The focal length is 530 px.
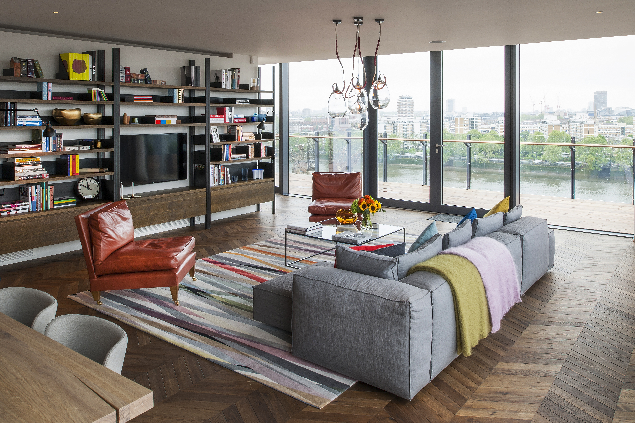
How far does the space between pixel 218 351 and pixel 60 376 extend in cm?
188

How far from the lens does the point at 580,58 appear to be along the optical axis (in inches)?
259

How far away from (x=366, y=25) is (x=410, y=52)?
2148 mm

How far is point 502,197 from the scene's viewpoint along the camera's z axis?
24.2 ft

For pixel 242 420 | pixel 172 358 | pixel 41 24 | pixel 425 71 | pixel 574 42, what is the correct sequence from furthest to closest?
1. pixel 425 71
2. pixel 574 42
3. pixel 41 24
4. pixel 172 358
5. pixel 242 420

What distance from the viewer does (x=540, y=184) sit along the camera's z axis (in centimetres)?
711

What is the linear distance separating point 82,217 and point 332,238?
2162 millimetres

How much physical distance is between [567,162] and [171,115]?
5191mm

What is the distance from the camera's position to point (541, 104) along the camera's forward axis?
691 centimetres

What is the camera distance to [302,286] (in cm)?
312

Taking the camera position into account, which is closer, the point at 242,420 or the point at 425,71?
the point at 242,420

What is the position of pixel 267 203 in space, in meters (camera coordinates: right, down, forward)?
(-0.83, -0.14, 8.77)

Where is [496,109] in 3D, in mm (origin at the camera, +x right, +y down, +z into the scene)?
(2481, -1417, 7303)

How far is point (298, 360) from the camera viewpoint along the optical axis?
3.27m

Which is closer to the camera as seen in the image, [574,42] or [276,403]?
[276,403]

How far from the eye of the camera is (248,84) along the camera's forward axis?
782 cm

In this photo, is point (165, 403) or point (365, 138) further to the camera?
point (365, 138)

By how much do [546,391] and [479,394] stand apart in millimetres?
371

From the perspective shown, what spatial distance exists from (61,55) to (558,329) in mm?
5285

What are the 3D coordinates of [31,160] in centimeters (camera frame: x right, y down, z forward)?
(-283, -51, 525)

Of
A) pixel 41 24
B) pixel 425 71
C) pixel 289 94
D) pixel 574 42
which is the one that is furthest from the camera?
pixel 289 94

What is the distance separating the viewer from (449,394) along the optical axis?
2931 mm

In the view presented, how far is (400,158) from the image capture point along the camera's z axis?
331 inches
